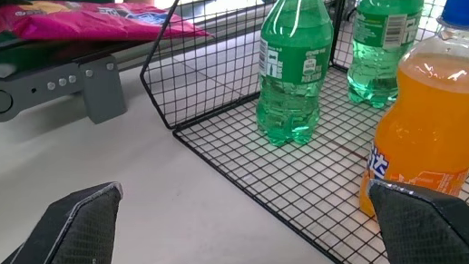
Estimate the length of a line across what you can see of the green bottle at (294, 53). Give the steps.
Actual size ≈ 5.9 cm
Edge pixels: (260, 52), (329, 56)
Size in the image = √((329 − 260)² + (56 − 52)²) = 69 px
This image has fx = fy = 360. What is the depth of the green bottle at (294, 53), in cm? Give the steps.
Depth = focal length × actual size / size in the image = 360 × 5.9 / 69 = 30.8 cm
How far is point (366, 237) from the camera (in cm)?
25.9
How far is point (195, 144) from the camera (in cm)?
35.8
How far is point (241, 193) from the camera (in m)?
0.301
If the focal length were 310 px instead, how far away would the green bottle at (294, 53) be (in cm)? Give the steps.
Depth = focal length × actual size / size in the image = 310 × 5.9 / 69 = 26.5 cm
